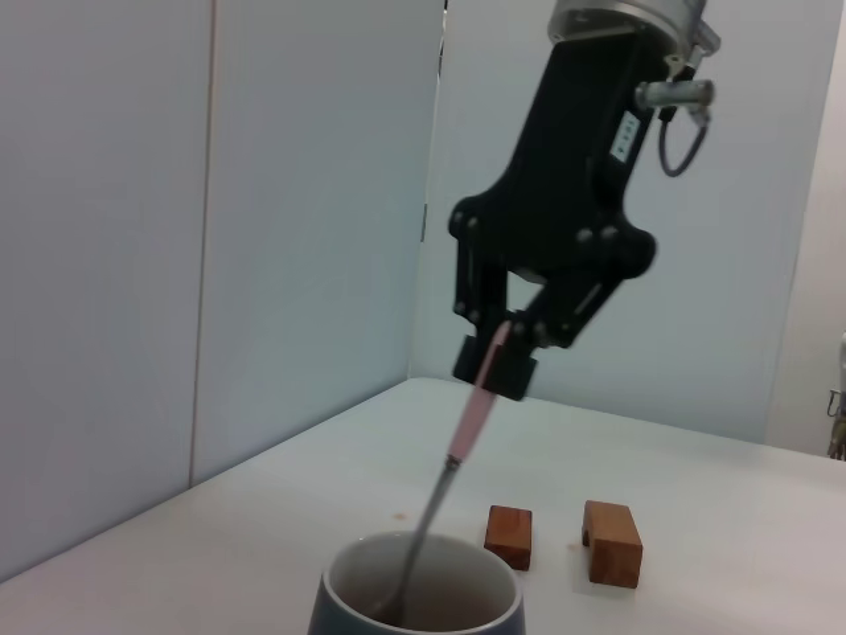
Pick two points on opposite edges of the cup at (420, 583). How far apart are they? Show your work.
Physical size ≈ 7.7 cm
Edges: (320, 583), (517, 583)
Apparent size = 517 − 320 = 197 px
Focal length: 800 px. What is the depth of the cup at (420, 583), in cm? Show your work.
Depth = focal length × physical size ÷ apparent size = 800 × 7.7 ÷ 197 = 31.3 cm
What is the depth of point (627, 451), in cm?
75.4
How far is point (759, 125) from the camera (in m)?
0.811
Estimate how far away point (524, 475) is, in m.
0.672
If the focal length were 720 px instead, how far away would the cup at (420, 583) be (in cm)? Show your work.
Depth = focal length × physical size ÷ apparent size = 720 × 7.7 ÷ 197 = 28.1 cm
